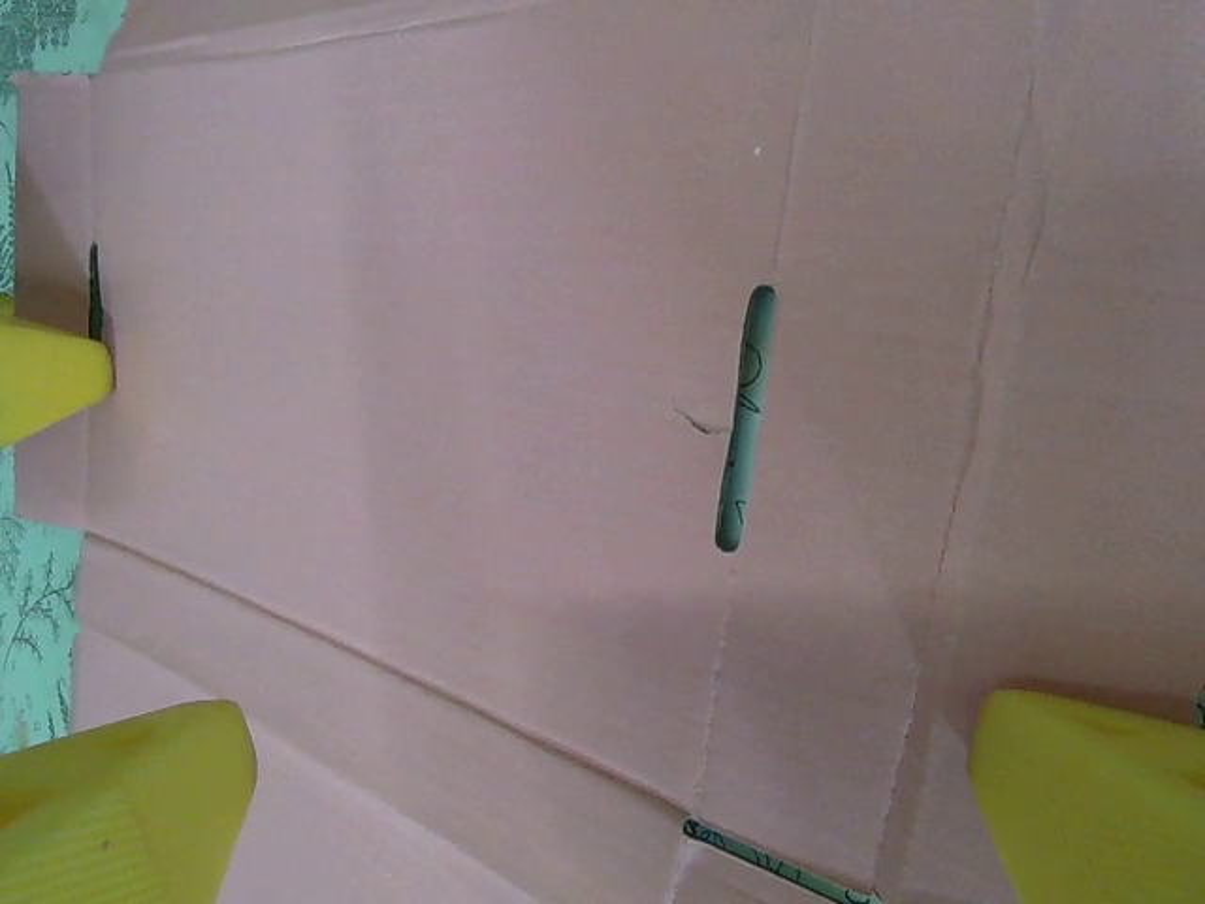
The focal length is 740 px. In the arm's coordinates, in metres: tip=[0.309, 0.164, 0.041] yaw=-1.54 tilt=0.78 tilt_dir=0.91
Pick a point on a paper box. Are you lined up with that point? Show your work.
Paper box: pixel (437, 253)
Where the gripper would land if lowered straight down: (728, 676)
Offset right in the image ≈ -0.059 m
Offset up in the image ≈ 0.077 m
Image right, in the arm's axes = (cos(yaw), sin(yaw)) = (cos(-1.54), sin(-1.54)) = (0.031, -1.000)
Image up, in the arm's axes = (-sin(yaw), cos(yaw)) = (1.000, 0.031)
Move = offset right × image right + offset up × image up = -0.059 × (0.031, -1.000) + 0.077 × (1.000, 0.031) = (0.075, 0.061) m
Target = tip + move = (0.309, 0.164) + (0.075, 0.061) = (0.384, 0.225) m
Length of the move = √(0.075² + 0.061²) = 0.097 m
Lined up (within 0.02 m)? 0.097 ≥ 0.02, so no
